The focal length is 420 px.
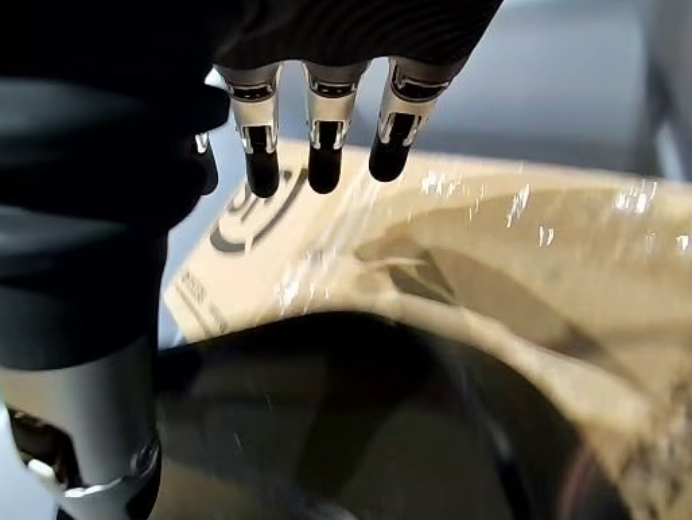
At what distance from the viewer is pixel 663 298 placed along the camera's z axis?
0.126m

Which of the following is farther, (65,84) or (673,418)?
(673,418)

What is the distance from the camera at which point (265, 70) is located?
10.5 centimetres

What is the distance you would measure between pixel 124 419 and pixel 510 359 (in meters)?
0.114

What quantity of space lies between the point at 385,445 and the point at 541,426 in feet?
0.162

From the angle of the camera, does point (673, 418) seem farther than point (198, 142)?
Yes

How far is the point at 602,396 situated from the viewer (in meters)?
0.123

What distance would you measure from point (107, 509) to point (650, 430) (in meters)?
0.126

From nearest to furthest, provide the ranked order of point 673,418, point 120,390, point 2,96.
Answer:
point 2,96
point 120,390
point 673,418

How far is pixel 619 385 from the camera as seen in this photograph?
0.404 feet

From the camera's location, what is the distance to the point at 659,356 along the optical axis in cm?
12.1

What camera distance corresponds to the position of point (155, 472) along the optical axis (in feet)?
0.255

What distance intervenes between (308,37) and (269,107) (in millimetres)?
60

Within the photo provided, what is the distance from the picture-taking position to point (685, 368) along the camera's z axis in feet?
0.384

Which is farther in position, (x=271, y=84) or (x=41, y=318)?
(x=271, y=84)

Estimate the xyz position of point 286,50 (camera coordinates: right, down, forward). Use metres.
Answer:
(-0.011, -0.040, 0.080)

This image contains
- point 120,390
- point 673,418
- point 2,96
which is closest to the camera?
point 2,96

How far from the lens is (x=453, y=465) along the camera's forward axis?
0.136 metres

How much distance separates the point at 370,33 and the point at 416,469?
127 millimetres

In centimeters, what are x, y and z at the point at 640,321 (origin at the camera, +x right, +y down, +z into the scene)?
(8.0, 1.7, 12.7)

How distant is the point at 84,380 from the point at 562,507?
0.120 meters

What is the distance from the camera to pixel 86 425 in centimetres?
6.1

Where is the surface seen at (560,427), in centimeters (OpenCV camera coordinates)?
(5.8, 4.6, 12.5)
